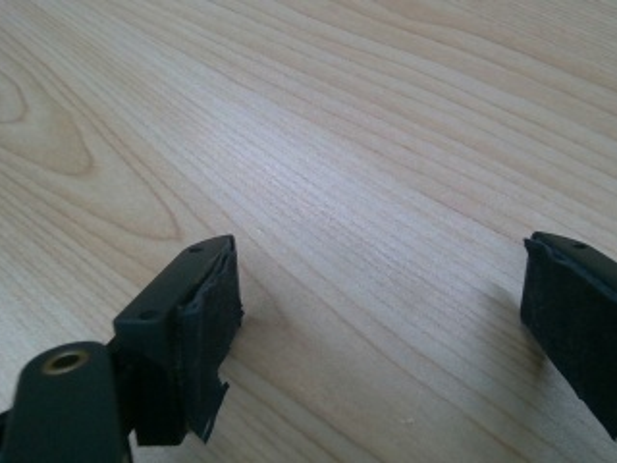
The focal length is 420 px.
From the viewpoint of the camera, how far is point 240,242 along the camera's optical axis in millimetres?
119

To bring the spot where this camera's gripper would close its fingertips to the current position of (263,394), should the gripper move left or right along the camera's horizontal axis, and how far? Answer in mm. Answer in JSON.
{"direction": "left", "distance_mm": 29}

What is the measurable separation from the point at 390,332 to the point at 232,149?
0.246 feet

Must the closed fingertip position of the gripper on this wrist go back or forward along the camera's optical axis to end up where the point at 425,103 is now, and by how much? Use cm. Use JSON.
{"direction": "forward", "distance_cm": 2.9}

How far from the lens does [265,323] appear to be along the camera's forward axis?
107mm

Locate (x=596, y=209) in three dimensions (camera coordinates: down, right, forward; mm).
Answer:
(-7, 84, 115)

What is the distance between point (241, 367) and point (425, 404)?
4.4 cm

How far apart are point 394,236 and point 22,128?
126 mm

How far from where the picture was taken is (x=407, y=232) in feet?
0.38

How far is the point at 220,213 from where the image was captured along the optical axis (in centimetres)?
12.4

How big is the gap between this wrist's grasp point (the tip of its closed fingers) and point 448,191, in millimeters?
31

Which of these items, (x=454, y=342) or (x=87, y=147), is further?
(x=87, y=147)

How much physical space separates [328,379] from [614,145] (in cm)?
11.6

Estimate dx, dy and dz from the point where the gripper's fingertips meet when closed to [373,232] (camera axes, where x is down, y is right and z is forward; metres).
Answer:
(-0.006, -0.001, 0.006)

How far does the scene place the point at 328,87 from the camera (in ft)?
0.48

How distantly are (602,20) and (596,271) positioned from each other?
5.73 inches

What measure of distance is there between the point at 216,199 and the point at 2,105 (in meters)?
0.09

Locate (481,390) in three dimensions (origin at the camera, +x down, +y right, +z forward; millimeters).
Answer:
(37, 40, 94)

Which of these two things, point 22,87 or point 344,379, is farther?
point 22,87

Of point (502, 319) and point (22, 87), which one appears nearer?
point (502, 319)

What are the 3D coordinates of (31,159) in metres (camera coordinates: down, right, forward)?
(-0.023, -0.086, 0.138)

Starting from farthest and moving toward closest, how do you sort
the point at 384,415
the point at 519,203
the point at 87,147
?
1. the point at 87,147
2. the point at 519,203
3. the point at 384,415

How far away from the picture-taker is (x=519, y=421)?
0.09m

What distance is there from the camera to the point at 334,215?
120mm

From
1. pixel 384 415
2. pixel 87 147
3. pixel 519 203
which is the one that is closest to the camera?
pixel 384 415

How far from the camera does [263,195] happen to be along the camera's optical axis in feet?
0.41

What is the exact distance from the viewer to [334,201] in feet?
0.40
